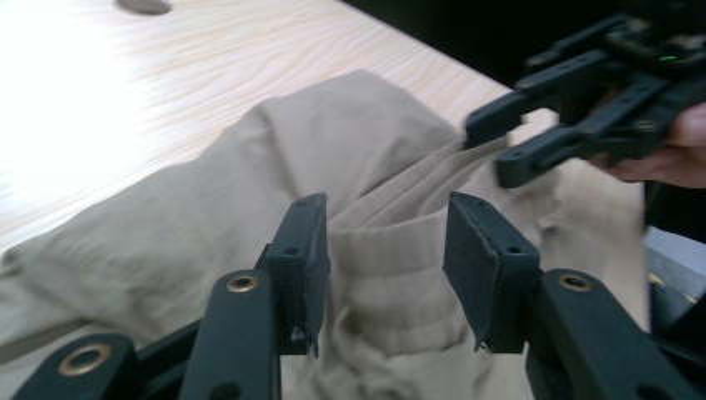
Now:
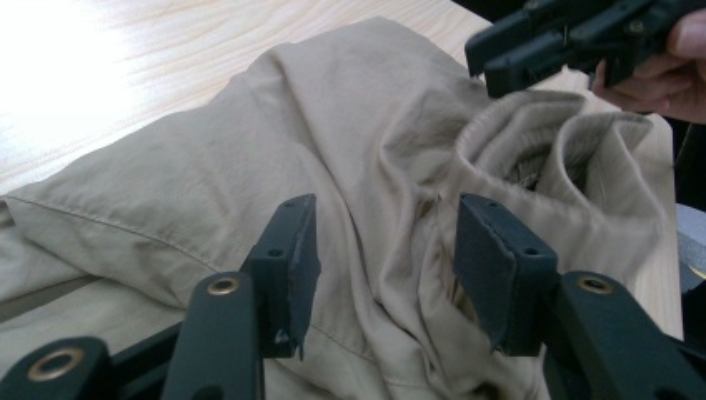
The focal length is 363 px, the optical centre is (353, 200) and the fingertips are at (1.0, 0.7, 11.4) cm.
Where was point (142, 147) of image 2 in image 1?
[138, 200]
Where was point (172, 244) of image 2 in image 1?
[163, 288]
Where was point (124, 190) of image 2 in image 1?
[121, 240]
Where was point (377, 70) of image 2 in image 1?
[356, 122]
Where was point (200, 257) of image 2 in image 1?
[188, 299]
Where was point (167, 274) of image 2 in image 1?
[156, 315]
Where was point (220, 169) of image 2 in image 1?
[209, 219]
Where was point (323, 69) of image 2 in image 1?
[307, 121]
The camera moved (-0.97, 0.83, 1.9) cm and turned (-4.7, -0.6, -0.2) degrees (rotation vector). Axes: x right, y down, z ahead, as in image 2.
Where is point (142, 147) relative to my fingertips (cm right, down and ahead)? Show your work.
Same point in image 1: (138, 200)
Lens distortion: small
Without the rotation = (138, 200) rotated by (4.7, 0.6, 0.2) degrees = (142, 170)
Parallax in y = 170 - 147 = 23 px
Pixels from centre = 170 - 200 = -30 px
Depth = (focal length * move down - pixels from centre * move ahead) / parallax = (363 * 0.83 - (-30) * 1.9) / 23 = (301.29 - (-57)) / 23 = 358.29 / 23 = 15.6 cm
Right of the camera = (x - centre x) * depth / focal length = (142 - 353) * 15.6 / 363 = -9.1 cm
Down from the camera = (y - centre y) * depth / focal length = (147 - 200) * 15.6 / 363 = -2.3 cm
From the fingertips = (right, down, depth) - fingertips = (-9.1, -2.3, 15.6) - (1.0, 0.7, 11.4) = (-10.1, -3.0, 4.2) cm
Between the fingers? no
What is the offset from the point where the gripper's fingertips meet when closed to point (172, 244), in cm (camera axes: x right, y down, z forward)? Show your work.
Same point in image 1: (163, 288)
Lens distortion: small, but there's too little parallax to triangulate reliably
Estimated depth: about 12.5 cm
Right of the camera = (x - centre x) * depth / focal length = (172 - 353) * 12.5 / 363 = -6.2 cm
Down from the camera = (y - centre y) * depth / focal length = (244 - 200) * 12.5 / 363 = 1.5 cm
From the fingertips = (right, down, depth) - fingertips = (-6.2, 1.5, 12.5) - (1.0, 0.7, 11.4) = (-7.2, 0.8, 1.1) cm
Between the fingers? no
